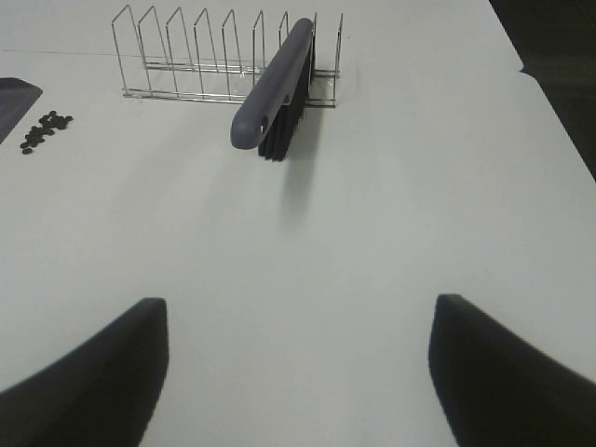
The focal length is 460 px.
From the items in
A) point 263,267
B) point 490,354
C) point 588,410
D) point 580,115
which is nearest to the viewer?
point 588,410

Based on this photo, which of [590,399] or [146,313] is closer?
[590,399]

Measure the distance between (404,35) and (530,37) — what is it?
2.15 meters

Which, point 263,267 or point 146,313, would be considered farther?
point 263,267

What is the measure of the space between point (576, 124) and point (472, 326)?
2235 mm

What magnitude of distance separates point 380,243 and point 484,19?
58.3 cm

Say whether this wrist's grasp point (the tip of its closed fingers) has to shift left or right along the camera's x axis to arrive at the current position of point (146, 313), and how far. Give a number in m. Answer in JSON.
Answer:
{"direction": "left", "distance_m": 0.034}

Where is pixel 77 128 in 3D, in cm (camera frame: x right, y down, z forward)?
(-28.3, -10.1, 60.3)

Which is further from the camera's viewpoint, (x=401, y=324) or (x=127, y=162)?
(x=127, y=162)

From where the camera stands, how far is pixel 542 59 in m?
2.38

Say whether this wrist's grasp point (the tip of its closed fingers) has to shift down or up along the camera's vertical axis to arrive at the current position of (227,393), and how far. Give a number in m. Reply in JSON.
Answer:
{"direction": "down", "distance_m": 0.113}

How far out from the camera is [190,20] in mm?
830

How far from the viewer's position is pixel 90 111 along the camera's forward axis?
0.63 meters

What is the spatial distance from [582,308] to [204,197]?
0.38 meters

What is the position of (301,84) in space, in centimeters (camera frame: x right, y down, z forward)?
(0.4, -15.4, 58.3)

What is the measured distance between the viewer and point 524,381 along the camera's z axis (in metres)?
0.08

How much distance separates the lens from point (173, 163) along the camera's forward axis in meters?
0.56

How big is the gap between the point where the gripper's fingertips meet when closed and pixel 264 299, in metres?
0.31

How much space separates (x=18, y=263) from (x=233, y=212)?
20.9 centimetres

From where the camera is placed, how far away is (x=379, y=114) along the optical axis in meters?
0.63

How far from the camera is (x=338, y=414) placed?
1.160 feet

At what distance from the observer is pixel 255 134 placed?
38.2cm

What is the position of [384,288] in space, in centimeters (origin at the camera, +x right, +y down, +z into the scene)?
(8.0, 7.5, 43.3)

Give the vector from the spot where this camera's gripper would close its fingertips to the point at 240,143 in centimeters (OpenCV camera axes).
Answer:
(-4.8, -8.4, 26.4)

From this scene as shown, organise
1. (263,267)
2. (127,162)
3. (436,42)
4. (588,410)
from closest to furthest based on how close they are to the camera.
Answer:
(588,410) < (263,267) < (127,162) < (436,42)

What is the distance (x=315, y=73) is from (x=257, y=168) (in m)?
0.23

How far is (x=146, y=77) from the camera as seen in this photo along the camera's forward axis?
69.3cm
